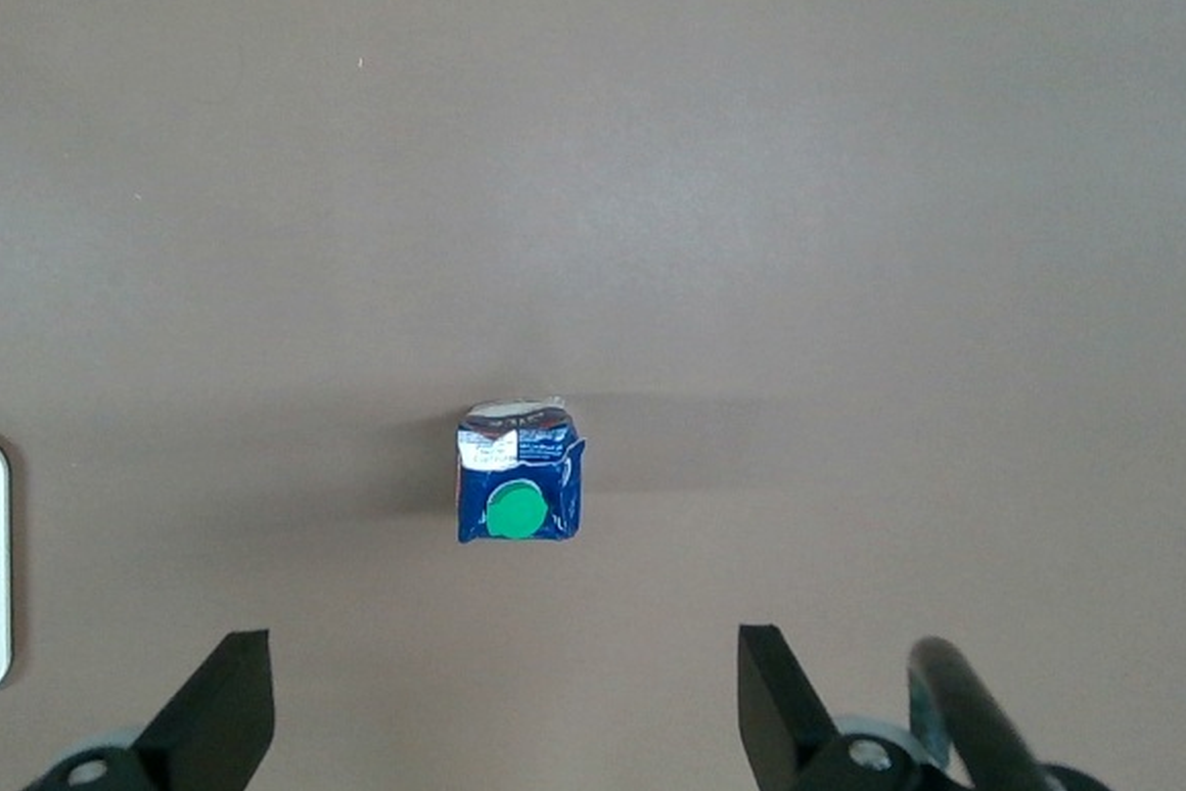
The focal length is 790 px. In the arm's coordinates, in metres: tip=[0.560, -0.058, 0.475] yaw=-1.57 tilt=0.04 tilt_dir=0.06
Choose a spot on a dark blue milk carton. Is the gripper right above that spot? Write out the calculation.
Dark blue milk carton: pixel (518, 446)
Spot straight below the gripper: (539, 383)
Offset right in the picture ≈ -0.009 m
Offset up in the picture ≈ -0.014 m
Picture right, in the arm's axes = (cos(yaw), sin(yaw)) = (cos(-1.57), sin(-1.57)) = (0.001, -1.000)
Picture up, in the arm's axes = (-sin(yaw), cos(yaw)) = (1.000, 0.001)
Move = offset right * picture right + offset up * picture up = -0.009 * (0.001, -1.000) + (-0.014) * (1.000, 0.001) = (-0.014, 0.009) m
Goal = tip + move = (0.560, -0.058) + (-0.014, 0.009) = (0.546, -0.049) m
Length of the move = sqrt((-0.014)^2 + 0.009^2) = 0.017 m
Lined up (within 0.02 m)? 0.017 < 0.02, so yes
